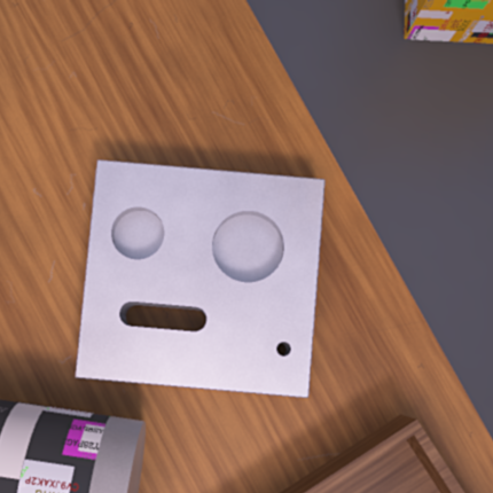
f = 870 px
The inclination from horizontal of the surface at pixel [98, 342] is 0°.
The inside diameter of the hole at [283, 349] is 7 millimetres.
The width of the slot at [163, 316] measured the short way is 11 millimetres.
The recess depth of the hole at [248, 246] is 12 millimetres.
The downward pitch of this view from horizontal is 83°.
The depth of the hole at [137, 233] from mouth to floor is 11 millimetres.
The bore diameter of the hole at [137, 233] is 24 millimetres.
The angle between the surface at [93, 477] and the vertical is 70°.
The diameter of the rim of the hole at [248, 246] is 33 millimetres.
